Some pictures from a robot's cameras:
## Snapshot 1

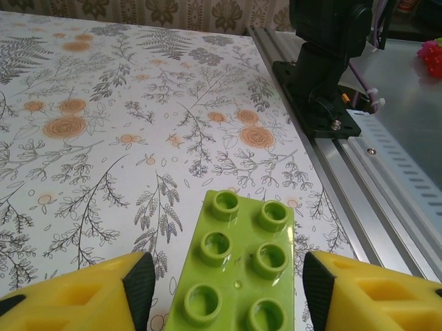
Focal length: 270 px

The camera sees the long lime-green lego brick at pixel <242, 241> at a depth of 3.2 inches.
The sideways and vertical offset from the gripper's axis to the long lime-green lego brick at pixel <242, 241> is 0.2 inches right and 0.6 inches up.
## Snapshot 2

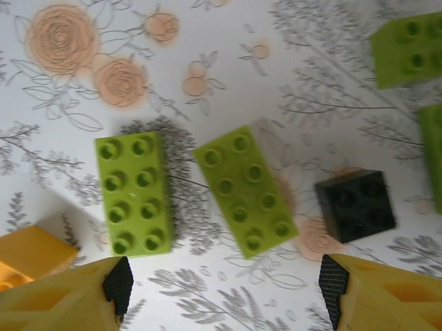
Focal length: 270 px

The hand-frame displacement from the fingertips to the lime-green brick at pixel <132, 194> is 1.8 inches left, 0.0 inches up and 1.9 inches forward.
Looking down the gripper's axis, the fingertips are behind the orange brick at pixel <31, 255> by 1.2 inches.
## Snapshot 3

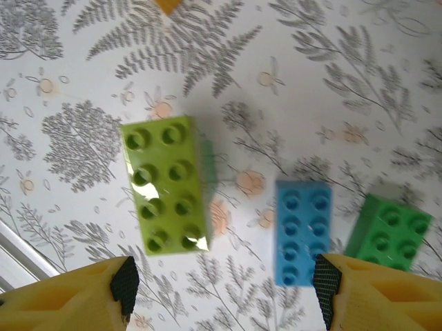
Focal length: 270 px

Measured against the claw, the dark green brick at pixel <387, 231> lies right.
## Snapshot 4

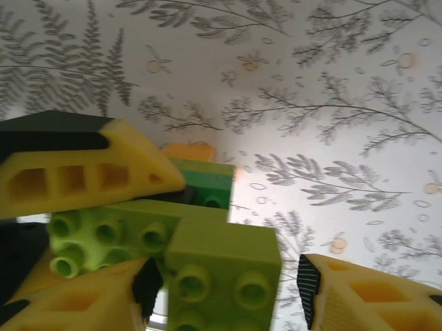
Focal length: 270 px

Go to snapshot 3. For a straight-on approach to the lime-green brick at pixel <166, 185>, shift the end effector 1.0 inches left and 0.5 inches up.
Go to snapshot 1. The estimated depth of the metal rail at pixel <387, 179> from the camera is 10.9 inches.
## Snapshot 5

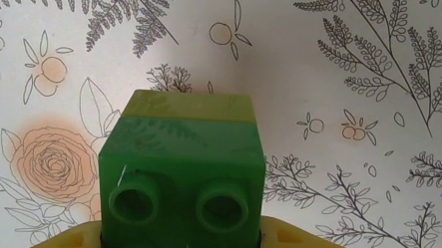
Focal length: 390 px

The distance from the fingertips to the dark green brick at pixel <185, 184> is 1.0 inches.
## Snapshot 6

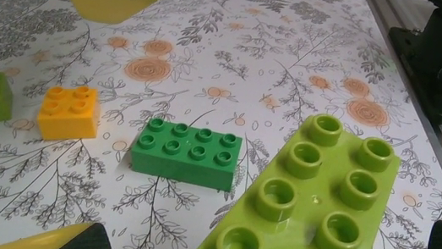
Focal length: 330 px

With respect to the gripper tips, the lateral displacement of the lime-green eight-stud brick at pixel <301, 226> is 0.3 inches right.
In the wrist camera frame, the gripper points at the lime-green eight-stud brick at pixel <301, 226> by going up.
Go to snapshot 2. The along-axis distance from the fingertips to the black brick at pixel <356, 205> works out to 1.8 inches.
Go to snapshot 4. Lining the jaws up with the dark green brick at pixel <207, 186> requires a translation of 0.3 inches left and 0.6 inches up.
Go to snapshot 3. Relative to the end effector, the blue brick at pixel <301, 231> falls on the right.
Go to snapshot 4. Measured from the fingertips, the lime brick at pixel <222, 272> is 0.9 inches away.
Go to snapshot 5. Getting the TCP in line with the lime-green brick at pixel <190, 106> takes 0.1 inches right and 1.1 inches up.
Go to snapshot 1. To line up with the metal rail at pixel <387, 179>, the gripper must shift right.
